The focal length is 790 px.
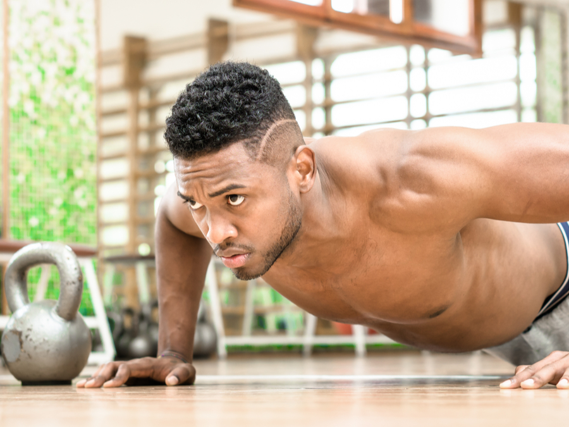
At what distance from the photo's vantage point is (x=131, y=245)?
20.1 feet

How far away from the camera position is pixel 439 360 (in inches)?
134

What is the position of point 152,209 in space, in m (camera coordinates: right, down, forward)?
(-1.02, -0.03, 6.16)

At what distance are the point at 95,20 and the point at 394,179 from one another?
3.65 metres

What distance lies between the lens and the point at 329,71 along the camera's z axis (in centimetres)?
590

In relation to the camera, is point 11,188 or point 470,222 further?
point 11,188

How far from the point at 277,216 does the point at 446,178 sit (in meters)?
0.25

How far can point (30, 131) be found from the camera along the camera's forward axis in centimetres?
419

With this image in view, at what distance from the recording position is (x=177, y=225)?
151 cm

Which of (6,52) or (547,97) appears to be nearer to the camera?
(6,52)

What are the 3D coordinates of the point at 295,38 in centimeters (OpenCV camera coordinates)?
(8, -131, 593)

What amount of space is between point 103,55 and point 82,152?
2103mm

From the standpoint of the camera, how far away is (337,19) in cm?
375

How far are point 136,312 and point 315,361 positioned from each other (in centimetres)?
134

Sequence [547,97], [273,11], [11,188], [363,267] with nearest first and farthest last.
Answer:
1. [363,267]
2. [273,11]
3. [11,188]
4. [547,97]

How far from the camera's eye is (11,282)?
1.46 meters

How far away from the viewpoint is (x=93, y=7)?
4482 mm

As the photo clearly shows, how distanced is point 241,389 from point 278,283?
27 centimetres

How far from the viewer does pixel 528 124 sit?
1.18 metres

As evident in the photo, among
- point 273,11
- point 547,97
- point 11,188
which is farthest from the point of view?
point 547,97

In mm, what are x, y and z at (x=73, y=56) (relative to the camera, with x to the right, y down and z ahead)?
(-1159, -860, 4367)

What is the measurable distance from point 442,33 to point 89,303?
2.40 metres

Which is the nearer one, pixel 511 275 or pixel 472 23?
pixel 511 275
